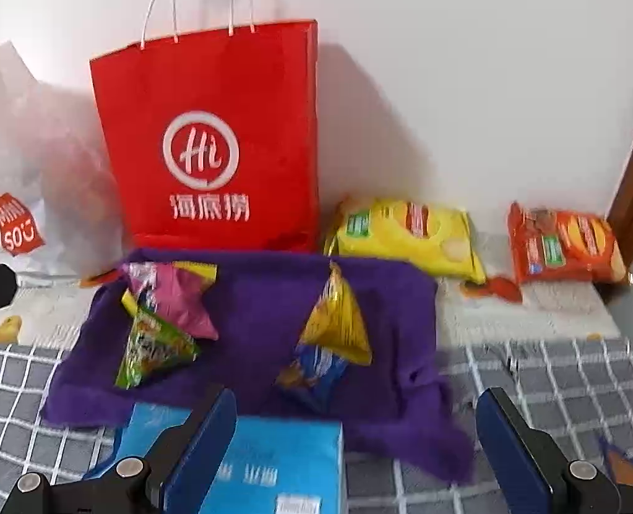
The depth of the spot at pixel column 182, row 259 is 42.9 centimetres.
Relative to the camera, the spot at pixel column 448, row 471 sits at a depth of 24.4 centimetres.
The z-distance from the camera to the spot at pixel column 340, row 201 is 50.9 centimetres.
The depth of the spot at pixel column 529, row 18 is 33.3 centimetres.
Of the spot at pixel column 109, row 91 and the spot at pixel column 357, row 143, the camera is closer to the spot at pixel column 109, row 91.
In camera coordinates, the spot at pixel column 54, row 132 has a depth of 35.4 centimetres.
